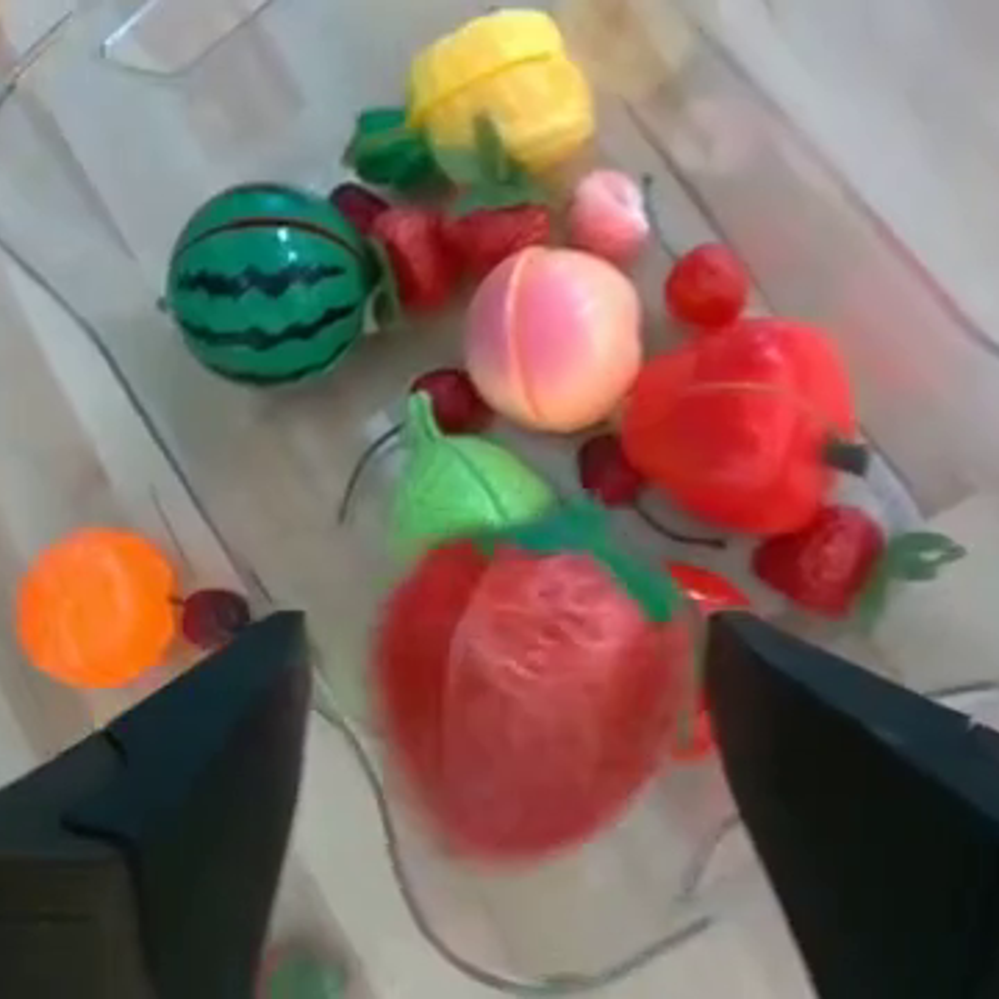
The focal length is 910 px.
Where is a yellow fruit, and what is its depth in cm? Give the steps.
Location: (495, 70)
Endpoints: (432, 139), (570, 62)
Apparent size = sqrt((570 - 432)^2 + (139 - 62)^2) = 158 px
Real size ≈ 4.6 cm
Distance from the camera = focal length * real size / apparent size = 910 * 4.6 / 158 = 26.5 cm
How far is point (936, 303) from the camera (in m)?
0.275
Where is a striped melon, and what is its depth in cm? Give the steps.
Location: (273, 276)
Endpoints: (236, 381), (300, 191)
Apparent size = sqrt((300 - 236)^2 + (381 - 191)^2) = 200 px
Real size ≈ 6.0 cm
Distance from the camera = focal length * real size / apparent size = 910 * 6.0 / 200 = 27.3 cm
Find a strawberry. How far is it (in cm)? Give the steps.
Location: (409, 226)
Endpoints: (401, 207), (430, 309)
Apparent size = sqrt((430 - 401)^2 + (309 - 207)^2) = 106 px
Real size ≈ 3.2 cm
Distance from the camera = focal length * real size / apparent size = 910 * 3.2 / 106 = 27.5 cm
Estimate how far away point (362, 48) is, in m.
0.325
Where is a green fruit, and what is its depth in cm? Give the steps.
Location: (470, 489)
Endpoints: (403, 475), (553, 498)
Apparent size = sqrt((553 - 403)^2 + (498 - 475)^2) = 152 px
Real size ≈ 4.3 cm
Distance from the camera = focal length * real size / apparent size = 910 * 4.3 / 152 = 25.7 cm
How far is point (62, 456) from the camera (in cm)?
33.1
